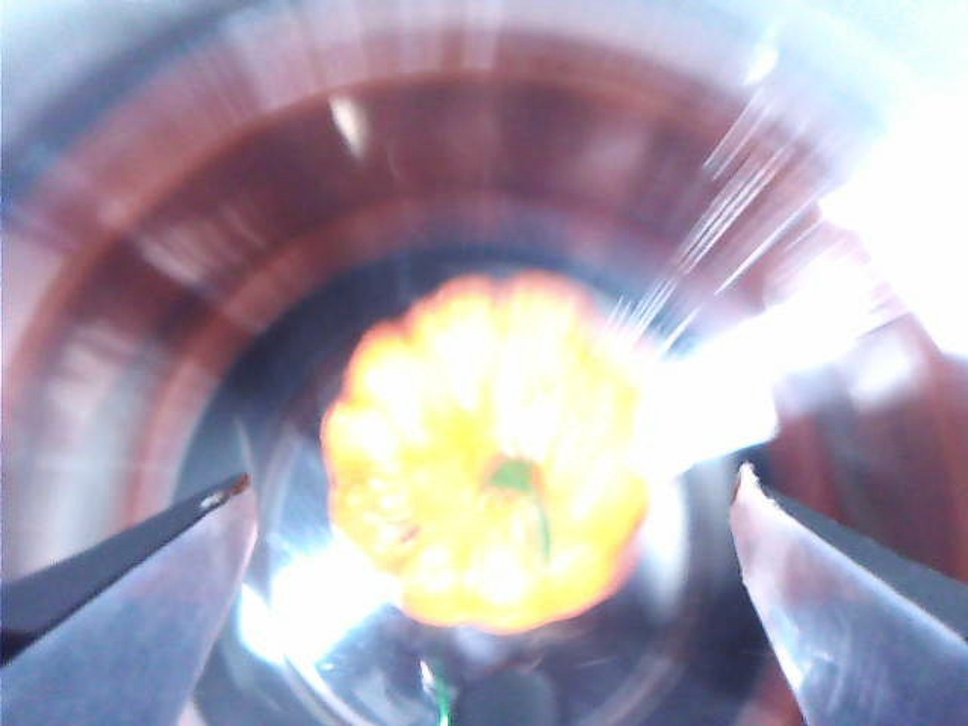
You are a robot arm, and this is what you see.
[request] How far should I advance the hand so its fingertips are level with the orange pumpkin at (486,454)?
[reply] 15 millimeters
